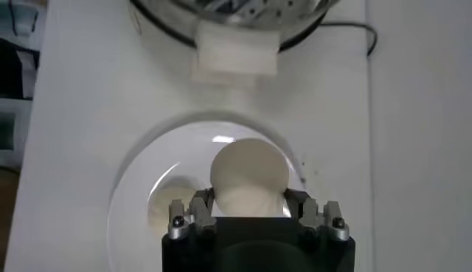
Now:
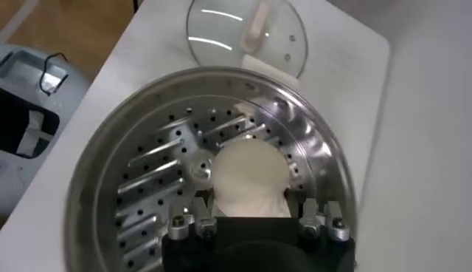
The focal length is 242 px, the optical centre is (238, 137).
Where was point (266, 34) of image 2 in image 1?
out of view
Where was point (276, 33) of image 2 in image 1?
out of view
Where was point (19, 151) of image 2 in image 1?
[25, 94]
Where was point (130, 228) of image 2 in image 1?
out of view
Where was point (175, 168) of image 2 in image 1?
out of view
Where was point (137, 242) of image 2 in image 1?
out of view
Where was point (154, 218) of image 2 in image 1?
out of view
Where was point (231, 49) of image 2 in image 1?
out of view
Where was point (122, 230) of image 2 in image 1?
out of view
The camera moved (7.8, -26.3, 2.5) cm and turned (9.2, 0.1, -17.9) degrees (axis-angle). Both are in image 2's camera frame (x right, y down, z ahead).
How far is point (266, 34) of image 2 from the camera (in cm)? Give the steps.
Same point in image 1: out of view, so can't triangulate
Depth ≈ 55.5 cm
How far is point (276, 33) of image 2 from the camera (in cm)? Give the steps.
Same point in image 1: out of view, so can't triangulate
Depth ≈ 56.4 cm
